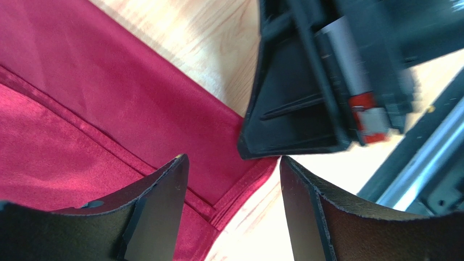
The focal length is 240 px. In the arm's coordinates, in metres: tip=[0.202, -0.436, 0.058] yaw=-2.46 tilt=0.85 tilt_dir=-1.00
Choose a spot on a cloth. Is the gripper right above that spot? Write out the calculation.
Cloth: pixel (105, 111)
Going straight down, the gripper lands at: (227, 153)
Error right in the image ≈ -0.095 m
Error up in the image ≈ 0.032 m
Image right, in the arm's axes = (cos(yaw), sin(yaw)) = (cos(-2.46), sin(-2.46)) = (-0.777, -0.630)
Image up, in the arm's axes = (-sin(yaw), cos(yaw)) = (0.630, -0.777)
Move = error right · image right + error up · image up = -0.095 · (-0.777, -0.630) + 0.032 · (0.630, -0.777) = (0.094, 0.035) m
Target = tip + move = (0.202, -0.436) + (0.094, 0.035) = (0.296, -0.401) m
Length of the move = √(0.094² + 0.035²) = 0.100 m
Lined up (within 0.02 m)? 0.100 ≥ 0.02, so no
